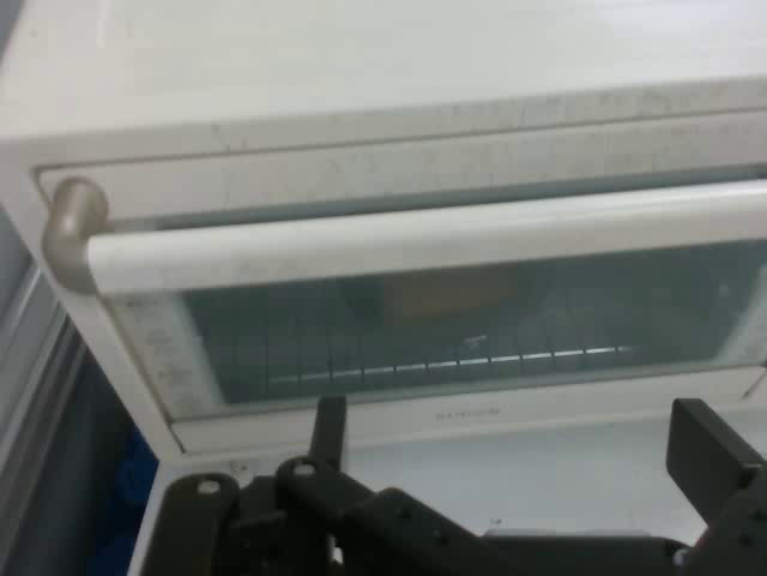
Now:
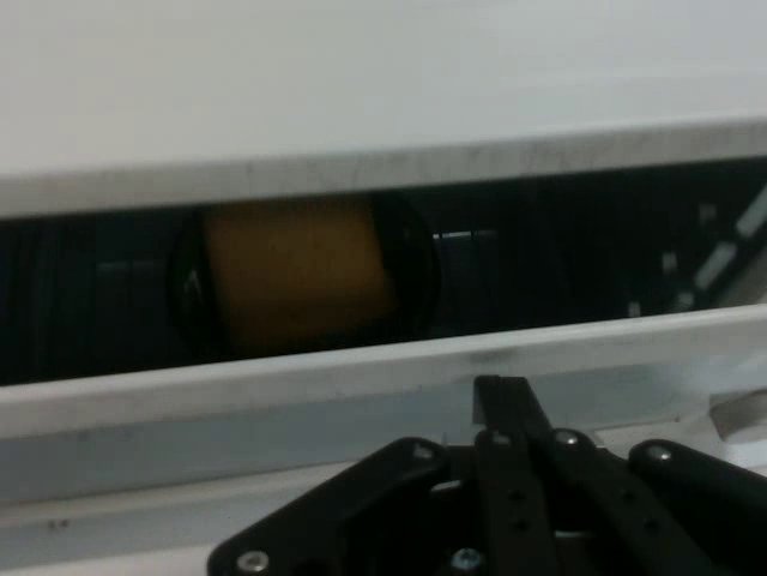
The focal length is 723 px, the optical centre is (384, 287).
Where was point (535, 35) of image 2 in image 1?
[642, 23]
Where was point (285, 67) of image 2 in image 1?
[476, 48]
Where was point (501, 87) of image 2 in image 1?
[621, 54]
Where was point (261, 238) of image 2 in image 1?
hidden
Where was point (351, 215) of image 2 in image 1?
hidden
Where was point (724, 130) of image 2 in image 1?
out of view
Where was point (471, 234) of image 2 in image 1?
hidden
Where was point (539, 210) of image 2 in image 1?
hidden
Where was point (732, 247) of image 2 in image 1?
out of view
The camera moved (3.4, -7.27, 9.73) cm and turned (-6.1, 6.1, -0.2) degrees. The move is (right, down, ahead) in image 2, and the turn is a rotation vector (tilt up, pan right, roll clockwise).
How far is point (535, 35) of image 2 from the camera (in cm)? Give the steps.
Same point in image 1: (642, 23)
Lens distortion: small
Corrected for the turn = (642, 23) rotated by (6.1, -6.1, 0.2) degrees = (569, -57)
Shift in y = -57 - 35 = -92 px
Pixels from centre = -57 - 287 = -344 px
Depth = (focal length * move down - pixels from centre * move ahead) / shift = (723 * (-7.27) - (-344) * 9.73) / (-92) = (-5256.21 - (-3347.12)) / (-92) = -1909.09 / (-92) = 20.8 cm
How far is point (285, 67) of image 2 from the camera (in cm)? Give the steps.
Same point in image 1: (476, 48)
Lens distortion: small
Corrected for the turn = (476, 48) rotated by (6.1, -6.1, 0.2) degrees = (402, -38)
Shift in x = 402 - 285 = 117 px
Pixels from centre = 402 - 384 = 18 px
Depth = (focal length * move right - pixels from centre * move ahead) / shift = (723 * 3.4 - 18 * 9.73) / 117 = (2458.2 - 175.14) / 117 = 2283.06 / 117 = 19.5 cm
